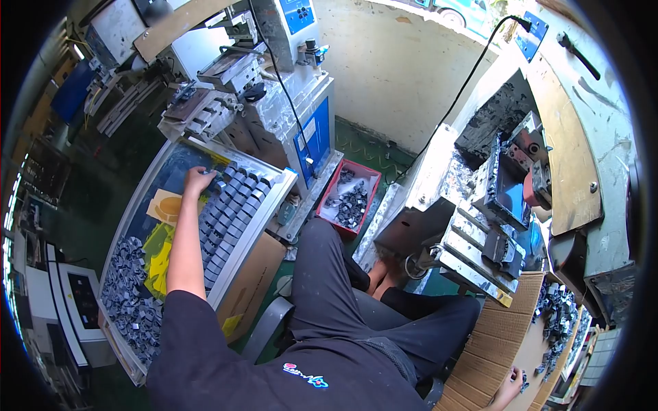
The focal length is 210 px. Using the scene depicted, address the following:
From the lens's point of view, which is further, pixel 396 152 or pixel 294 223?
pixel 396 152

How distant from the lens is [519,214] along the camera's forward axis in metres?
0.27

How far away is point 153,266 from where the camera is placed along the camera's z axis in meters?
0.52

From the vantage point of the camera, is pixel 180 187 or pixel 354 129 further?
pixel 354 129

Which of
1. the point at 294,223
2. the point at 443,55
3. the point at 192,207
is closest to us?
the point at 192,207

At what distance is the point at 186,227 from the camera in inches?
15.16

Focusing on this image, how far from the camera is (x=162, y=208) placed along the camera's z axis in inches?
22.70

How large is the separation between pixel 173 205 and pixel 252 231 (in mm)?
339

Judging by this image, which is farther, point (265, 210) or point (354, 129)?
point (354, 129)

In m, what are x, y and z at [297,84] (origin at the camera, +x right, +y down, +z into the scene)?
(-0.079, -0.428, 0.605)

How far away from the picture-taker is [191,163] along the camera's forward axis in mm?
621

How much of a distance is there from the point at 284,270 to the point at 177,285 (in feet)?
2.91

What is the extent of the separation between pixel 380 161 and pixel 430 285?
0.82 metres

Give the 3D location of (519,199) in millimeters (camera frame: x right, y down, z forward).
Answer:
(418, -28, 295)

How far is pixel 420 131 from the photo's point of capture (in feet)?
3.55

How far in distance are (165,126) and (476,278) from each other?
73.0 cm

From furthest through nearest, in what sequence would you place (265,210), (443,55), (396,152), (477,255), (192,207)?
(396,152), (443,55), (265,210), (192,207), (477,255)

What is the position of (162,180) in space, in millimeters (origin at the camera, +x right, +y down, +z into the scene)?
(-583, -118, 611)

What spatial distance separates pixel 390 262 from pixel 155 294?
99.3 cm

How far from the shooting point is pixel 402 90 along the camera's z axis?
2.979ft

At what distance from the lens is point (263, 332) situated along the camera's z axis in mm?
466

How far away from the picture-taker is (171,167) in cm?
62.3

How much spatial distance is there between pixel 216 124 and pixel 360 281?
2.501ft
